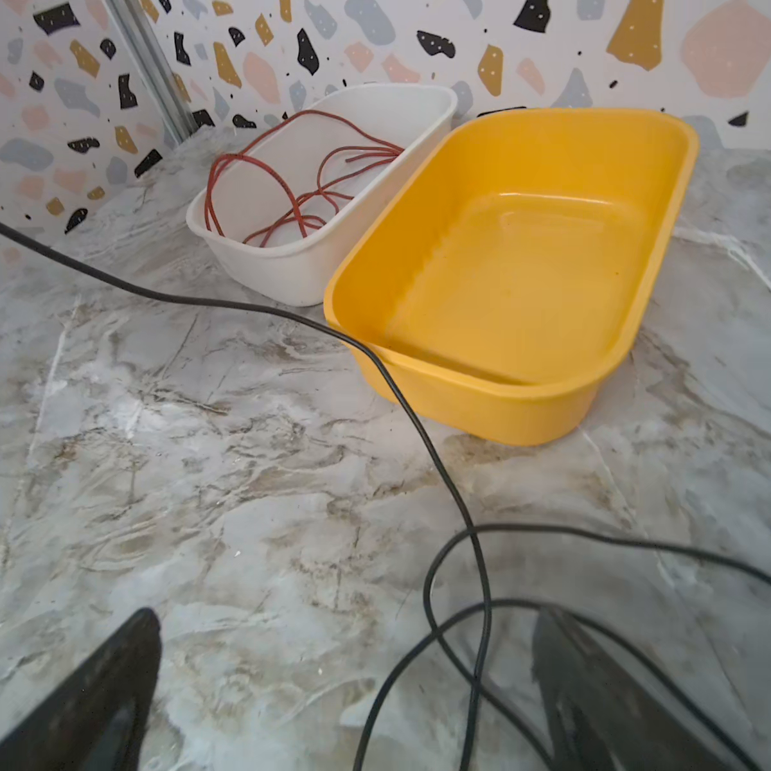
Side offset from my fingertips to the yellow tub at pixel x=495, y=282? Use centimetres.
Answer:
11.3 centimetres right
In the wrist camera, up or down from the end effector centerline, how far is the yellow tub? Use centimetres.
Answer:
0.5 centimetres up
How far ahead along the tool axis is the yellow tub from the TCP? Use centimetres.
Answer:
25.1 centimetres
